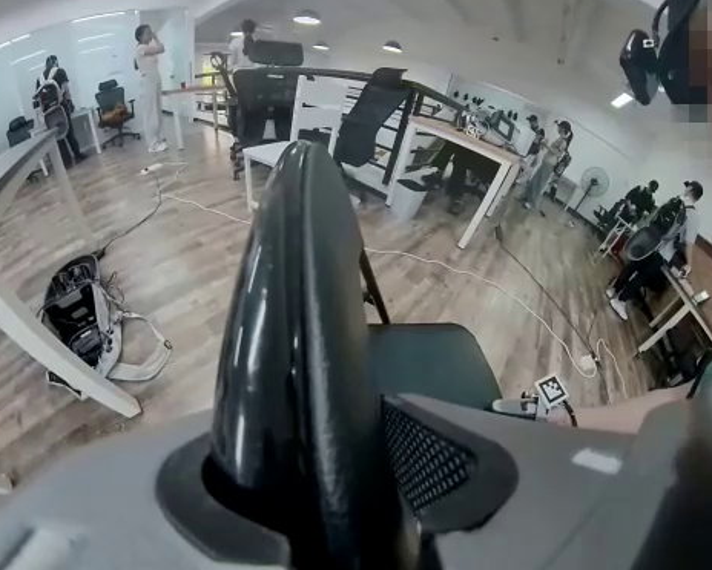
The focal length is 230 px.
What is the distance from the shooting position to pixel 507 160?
125.7 centimetres

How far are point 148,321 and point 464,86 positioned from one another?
347.57 inches

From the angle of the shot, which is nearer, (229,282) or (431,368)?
(431,368)

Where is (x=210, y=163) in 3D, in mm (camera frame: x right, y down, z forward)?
(-1525, -1320, 2026)

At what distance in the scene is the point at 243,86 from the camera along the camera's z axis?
1.11 metres

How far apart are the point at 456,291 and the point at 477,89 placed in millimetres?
7550

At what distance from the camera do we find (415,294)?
1.26m

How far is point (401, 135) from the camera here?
1.75m

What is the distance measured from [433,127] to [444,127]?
9.0 cm

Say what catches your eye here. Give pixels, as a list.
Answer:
- backrest [292,296]

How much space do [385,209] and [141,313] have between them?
72.92 inches

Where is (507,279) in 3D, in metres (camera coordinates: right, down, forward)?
(1.146, -0.040, 1.613)

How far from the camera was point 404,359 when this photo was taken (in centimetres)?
48.3

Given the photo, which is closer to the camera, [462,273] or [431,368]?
[431,368]

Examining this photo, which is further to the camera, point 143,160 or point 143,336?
point 143,160

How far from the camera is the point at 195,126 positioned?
3.23 metres

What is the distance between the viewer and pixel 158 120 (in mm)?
1984

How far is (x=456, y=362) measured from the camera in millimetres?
505
